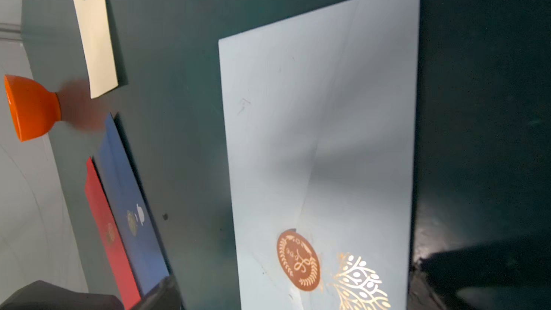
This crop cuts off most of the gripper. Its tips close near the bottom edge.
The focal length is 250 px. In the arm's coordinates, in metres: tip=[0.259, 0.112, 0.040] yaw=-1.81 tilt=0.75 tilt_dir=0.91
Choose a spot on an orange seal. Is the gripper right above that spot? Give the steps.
Orange seal: at (298, 260)
Where the gripper would land: (332, 255)
Offset right in the picture ≈ -0.021 m
Offset up in the picture ≈ -0.012 m
Picture right, in the arm's axes = (cos(yaw), sin(yaw)) = (cos(-1.81), sin(-1.81)) = (-0.237, -0.972)
Picture up, in the arm's axes = (-sin(yaw), cos(yaw)) = (0.972, -0.237)
Move = offset right × picture right + offset up × picture up = -0.021 × (-0.237, -0.972) + (-0.012) × (0.972, -0.237) = (-0.007, 0.023) m
Target = tip + move = (0.259, 0.112) + (-0.007, 0.023) = (0.252, 0.135) m
Distance to move = √((-0.007)² + 0.023²) = 0.024 m
Lined up (within 0.02 m)? 0.024 ≥ 0.02, so no
